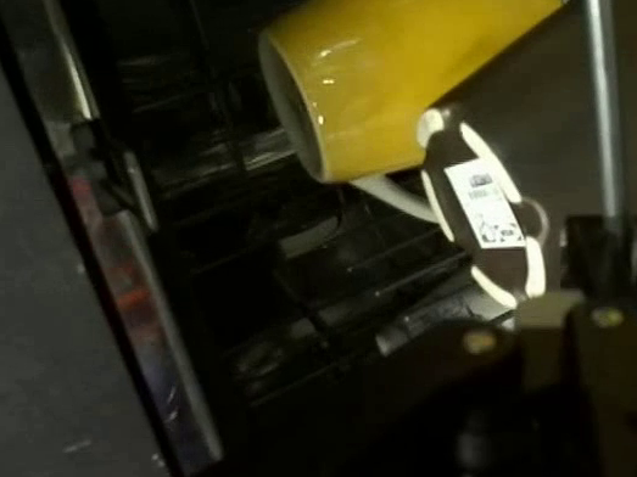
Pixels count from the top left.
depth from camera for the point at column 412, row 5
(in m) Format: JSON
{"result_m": 0.305}
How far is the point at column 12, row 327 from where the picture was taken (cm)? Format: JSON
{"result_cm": 20.0}
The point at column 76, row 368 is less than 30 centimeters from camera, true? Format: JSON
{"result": true}
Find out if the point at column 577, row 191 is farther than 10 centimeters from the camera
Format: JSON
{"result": true}
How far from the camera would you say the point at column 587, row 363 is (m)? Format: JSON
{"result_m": 0.111}
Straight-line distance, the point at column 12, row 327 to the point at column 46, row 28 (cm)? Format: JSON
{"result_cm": 7.8}
